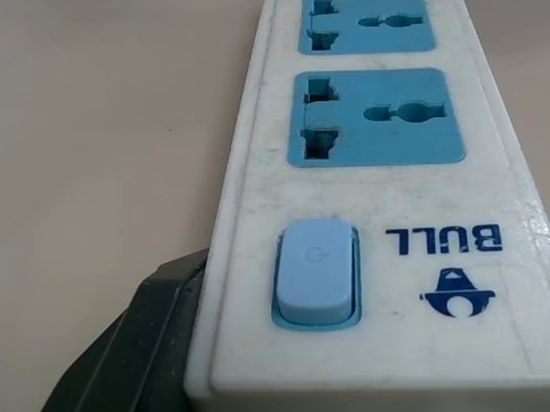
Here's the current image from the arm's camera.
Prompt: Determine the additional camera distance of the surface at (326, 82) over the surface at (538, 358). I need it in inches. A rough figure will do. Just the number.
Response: 2

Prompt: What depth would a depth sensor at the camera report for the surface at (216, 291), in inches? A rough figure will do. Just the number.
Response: 3

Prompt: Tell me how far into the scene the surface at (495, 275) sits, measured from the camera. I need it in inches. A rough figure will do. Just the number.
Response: 3

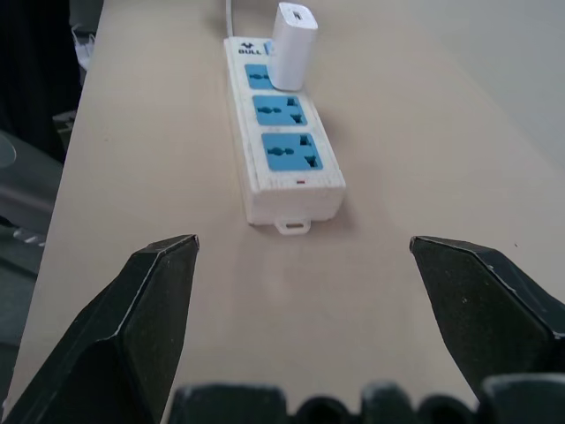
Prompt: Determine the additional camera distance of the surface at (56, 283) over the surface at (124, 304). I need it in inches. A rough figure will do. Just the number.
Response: 4

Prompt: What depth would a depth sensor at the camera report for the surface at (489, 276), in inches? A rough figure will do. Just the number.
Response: 3

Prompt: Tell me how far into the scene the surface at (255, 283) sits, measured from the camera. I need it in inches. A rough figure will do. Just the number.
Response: 7

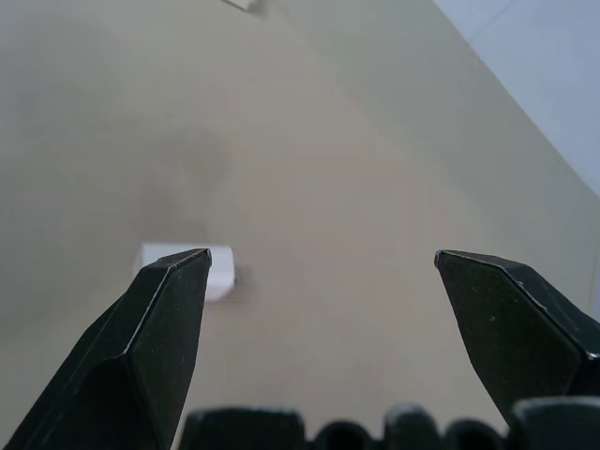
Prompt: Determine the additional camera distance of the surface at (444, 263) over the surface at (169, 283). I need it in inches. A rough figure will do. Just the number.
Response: 1

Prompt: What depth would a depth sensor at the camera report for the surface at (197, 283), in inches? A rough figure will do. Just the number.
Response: 4

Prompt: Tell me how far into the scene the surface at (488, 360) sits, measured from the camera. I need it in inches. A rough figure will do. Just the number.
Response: 3

